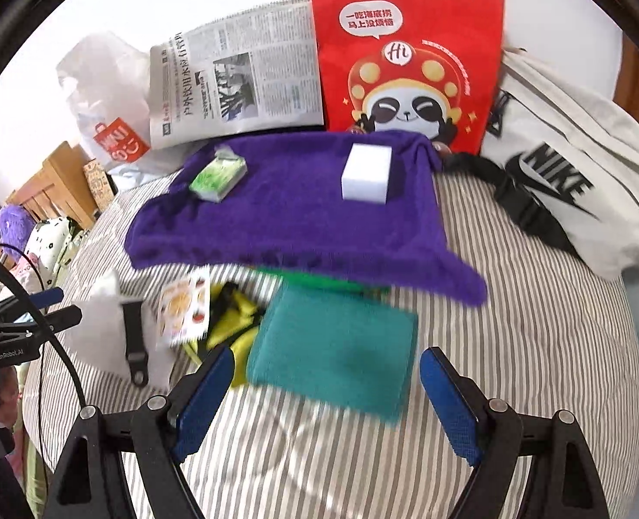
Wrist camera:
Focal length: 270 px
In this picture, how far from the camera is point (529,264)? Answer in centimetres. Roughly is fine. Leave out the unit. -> 23
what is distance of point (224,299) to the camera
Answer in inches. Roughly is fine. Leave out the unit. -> 9
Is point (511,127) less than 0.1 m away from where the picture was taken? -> No.
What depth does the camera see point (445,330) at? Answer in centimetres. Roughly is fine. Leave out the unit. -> 20
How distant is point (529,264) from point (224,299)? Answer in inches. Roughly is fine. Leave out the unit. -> 12
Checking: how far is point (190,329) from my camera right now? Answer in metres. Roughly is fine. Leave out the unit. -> 0.19
